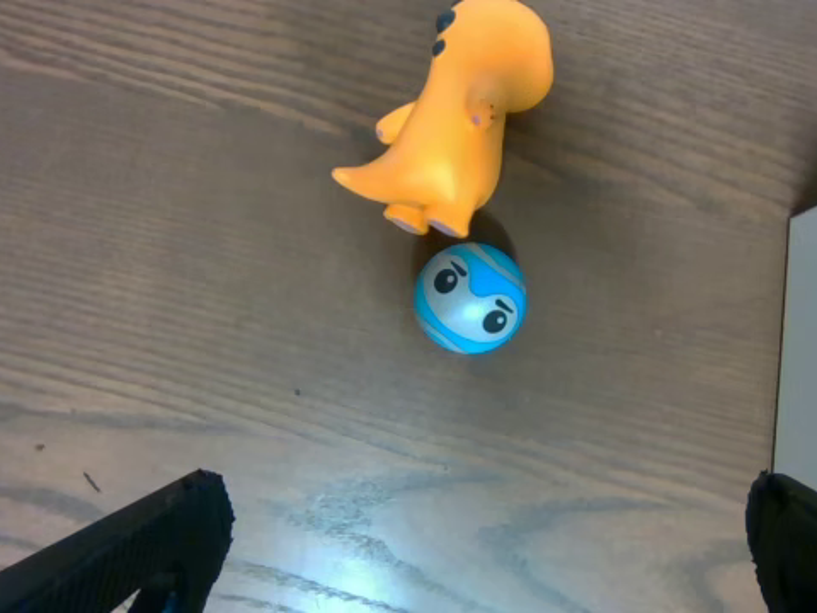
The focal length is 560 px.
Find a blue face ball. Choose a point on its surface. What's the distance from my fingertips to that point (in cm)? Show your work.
Where the fingertips would meet: at (476, 502), depth ~ 9.5 cm
Blue face ball: at (468, 292), depth ~ 26.6 cm
Forward = object depth - fingertip depth = 26.6 - 9.5 = 17.1 cm
Right of the fingertips ~ -0.6 cm
Down from the fingertips ~ -4.1 cm
Distance = sqrt(forward**2 + right**2 + down**2) = sqrt(17.1**2 + (-0.6)**2 + (-4.1)**2) = 17.6 cm
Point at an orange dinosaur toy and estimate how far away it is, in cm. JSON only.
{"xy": [431, 177], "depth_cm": 27.6}
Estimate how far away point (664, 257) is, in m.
0.342
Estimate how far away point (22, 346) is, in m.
0.302
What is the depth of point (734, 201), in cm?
35.1
